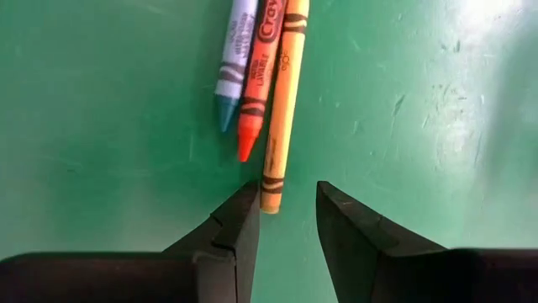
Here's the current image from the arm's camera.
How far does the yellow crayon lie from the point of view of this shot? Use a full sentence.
Looking through the camera, the yellow crayon is about 101 mm away.
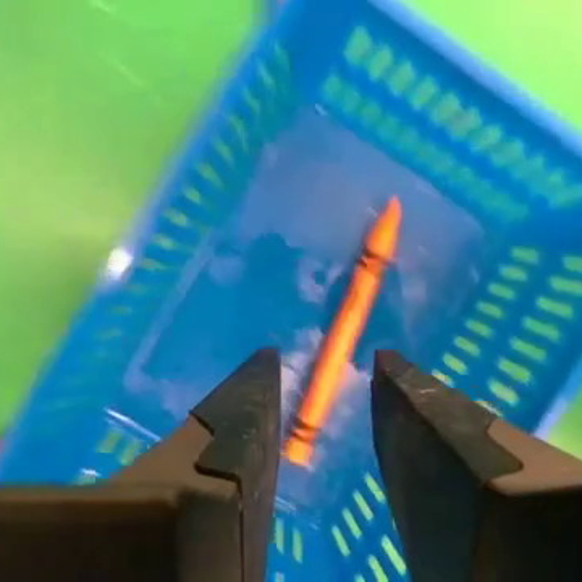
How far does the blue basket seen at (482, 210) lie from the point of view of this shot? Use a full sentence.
Looking through the camera, the blue basket is about 177 mm away.
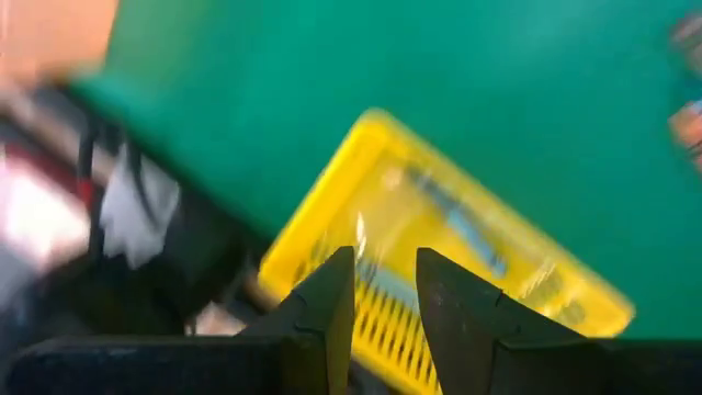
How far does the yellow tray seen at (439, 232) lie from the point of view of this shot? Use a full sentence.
Looking through the camera, the yellow tray seen at (439, 232) is about 224 mm away.
